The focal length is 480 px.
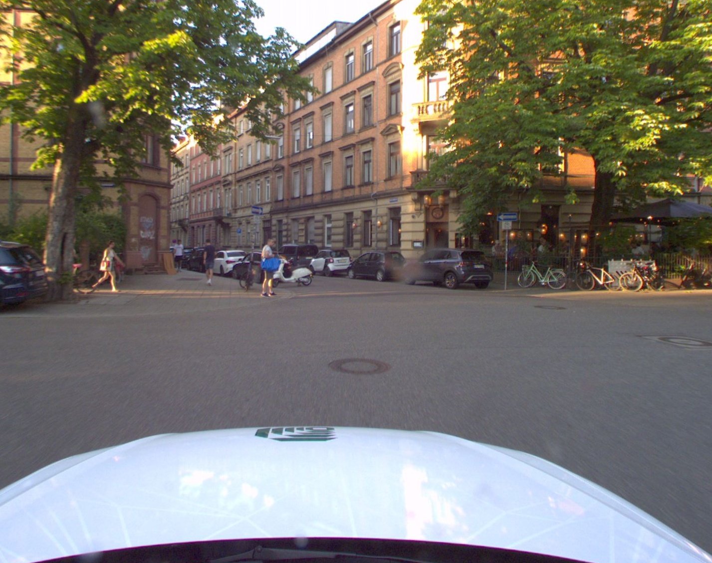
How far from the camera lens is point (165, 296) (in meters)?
14.2

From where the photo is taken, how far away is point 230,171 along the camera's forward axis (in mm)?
50054

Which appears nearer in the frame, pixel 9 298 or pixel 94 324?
pixel 94 324

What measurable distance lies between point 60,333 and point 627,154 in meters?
15.7

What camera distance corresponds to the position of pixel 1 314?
33.2 ft

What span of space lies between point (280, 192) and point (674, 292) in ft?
93.0

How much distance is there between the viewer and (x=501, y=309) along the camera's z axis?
12557 millimetres

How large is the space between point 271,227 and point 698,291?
29.7 meters

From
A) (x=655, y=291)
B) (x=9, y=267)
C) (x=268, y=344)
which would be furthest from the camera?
(x=655, y=291)

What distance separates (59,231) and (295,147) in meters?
27.6

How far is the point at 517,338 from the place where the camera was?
858cm

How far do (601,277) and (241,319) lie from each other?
14951mm

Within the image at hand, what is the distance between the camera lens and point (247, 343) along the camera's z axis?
24.2 ft

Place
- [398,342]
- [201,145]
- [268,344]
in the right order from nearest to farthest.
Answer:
[268,344] → [398,342] → [201,145]

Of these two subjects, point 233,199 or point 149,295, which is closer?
point 149,295

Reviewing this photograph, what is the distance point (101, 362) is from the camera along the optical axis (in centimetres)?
603

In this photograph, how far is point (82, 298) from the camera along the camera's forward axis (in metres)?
12.6

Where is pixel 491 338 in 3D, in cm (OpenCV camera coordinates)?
(212, 89, 836)

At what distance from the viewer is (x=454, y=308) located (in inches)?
489

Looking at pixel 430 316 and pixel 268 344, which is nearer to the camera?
pixel 268 344

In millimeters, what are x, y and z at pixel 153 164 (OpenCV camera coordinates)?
(-10465, -5887, 23201)

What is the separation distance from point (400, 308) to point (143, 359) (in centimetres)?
707

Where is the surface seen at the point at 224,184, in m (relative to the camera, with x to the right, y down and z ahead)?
(-14.60, -10.39, 50.54)
